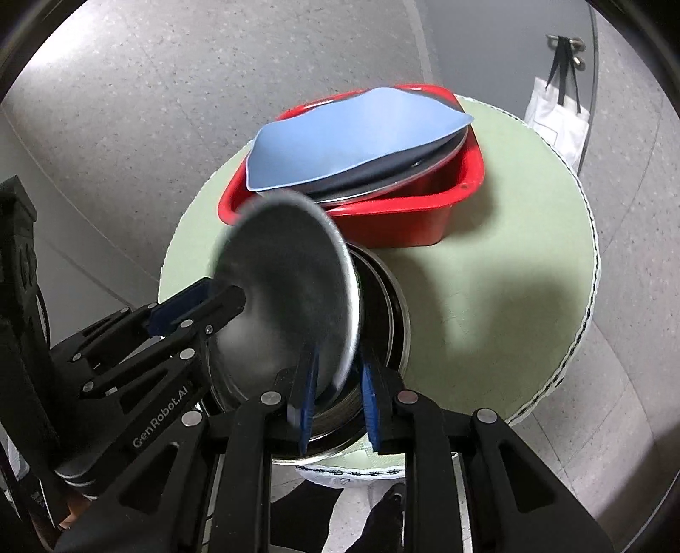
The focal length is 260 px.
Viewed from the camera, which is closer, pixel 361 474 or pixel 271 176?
pixel 361 474

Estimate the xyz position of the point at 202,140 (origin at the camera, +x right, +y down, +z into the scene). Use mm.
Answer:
(-542, -572, 839)

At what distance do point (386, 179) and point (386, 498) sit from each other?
0.91m

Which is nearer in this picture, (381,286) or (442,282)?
(381,286)

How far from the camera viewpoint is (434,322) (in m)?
0.17

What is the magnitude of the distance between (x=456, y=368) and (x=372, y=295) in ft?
0.25

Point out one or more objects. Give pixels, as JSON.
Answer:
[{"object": "large steel bowl", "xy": [383, 323]}]

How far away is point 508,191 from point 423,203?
0.14 m

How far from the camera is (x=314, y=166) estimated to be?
0.22 metres

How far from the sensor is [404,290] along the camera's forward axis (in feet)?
0.61

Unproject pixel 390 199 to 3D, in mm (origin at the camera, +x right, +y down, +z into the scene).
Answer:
(29, -47, 140)

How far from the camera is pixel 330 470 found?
5.52 inches

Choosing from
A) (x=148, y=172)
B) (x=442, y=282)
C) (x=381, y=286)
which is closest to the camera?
(x=381, y=286)

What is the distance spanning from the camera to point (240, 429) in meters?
0.06

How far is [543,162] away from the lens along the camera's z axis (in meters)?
0.20

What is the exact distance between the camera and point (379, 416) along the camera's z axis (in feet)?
0.24

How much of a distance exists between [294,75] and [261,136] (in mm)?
875

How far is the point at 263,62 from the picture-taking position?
0.69 metres
